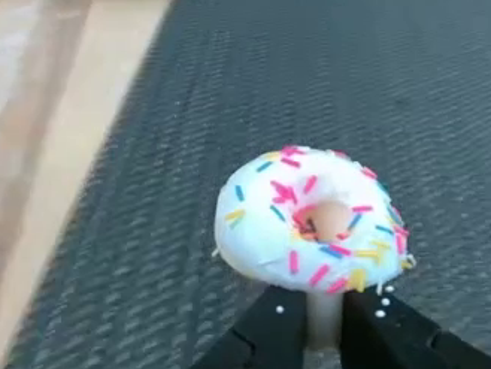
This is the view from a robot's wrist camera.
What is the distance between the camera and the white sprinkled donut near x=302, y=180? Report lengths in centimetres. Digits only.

10.8

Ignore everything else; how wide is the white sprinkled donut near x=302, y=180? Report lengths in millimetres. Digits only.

42

